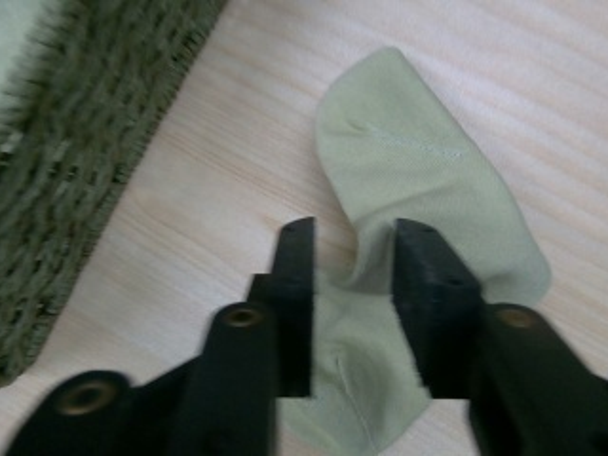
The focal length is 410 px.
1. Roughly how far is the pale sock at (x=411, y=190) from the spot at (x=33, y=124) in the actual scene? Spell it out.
Eleven centimetres
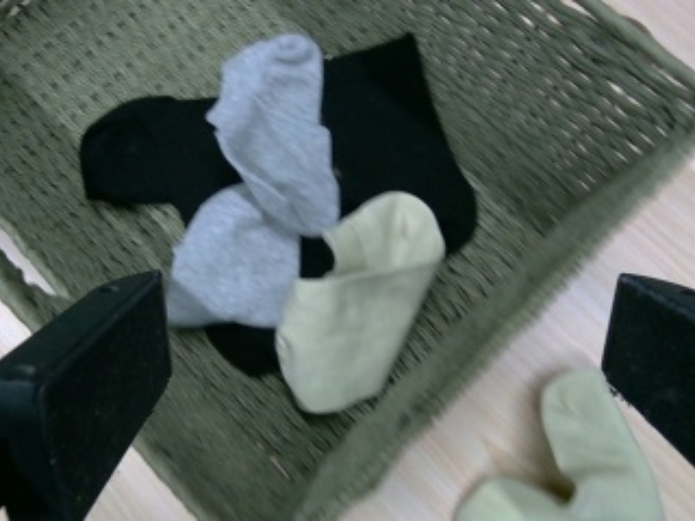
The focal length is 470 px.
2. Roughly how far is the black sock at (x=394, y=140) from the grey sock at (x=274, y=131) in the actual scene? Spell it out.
Eight centimetres
